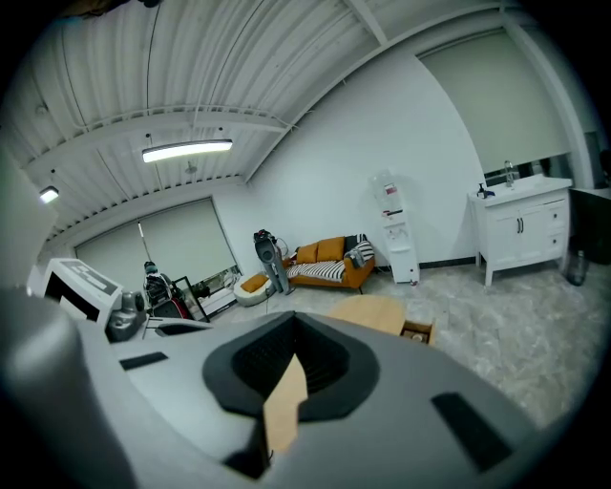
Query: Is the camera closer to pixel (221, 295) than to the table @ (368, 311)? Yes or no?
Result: no
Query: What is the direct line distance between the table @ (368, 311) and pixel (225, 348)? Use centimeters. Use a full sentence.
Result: The Euclidean distance from the table @ (368, 311) to pixel (225, 348) measures 93.1 centimeters.
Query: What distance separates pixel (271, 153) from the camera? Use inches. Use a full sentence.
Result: The z-distance from the camera to pixel (271, 153) is 104.1 inches.
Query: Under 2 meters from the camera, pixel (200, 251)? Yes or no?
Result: no
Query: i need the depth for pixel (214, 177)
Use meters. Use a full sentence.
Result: The distance from the camera to pixel (214, 177) is 2.873 meters.
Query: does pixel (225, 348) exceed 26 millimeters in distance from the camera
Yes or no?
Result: yes
